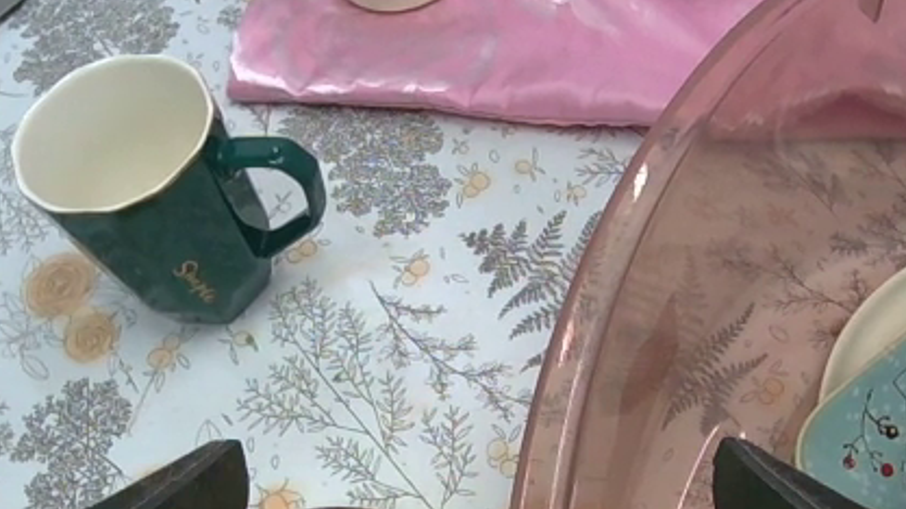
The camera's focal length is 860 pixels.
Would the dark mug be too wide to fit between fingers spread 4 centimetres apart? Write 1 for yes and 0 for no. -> 1
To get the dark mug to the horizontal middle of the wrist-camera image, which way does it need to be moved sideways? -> right
